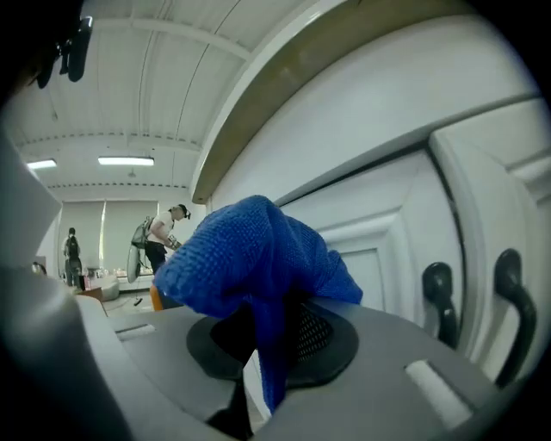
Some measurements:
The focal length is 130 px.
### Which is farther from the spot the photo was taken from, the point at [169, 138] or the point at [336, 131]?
the point at [169, 138]

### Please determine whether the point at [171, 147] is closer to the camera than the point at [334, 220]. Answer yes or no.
no

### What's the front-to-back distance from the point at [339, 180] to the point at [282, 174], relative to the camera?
32 mm

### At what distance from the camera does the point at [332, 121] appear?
71 mm

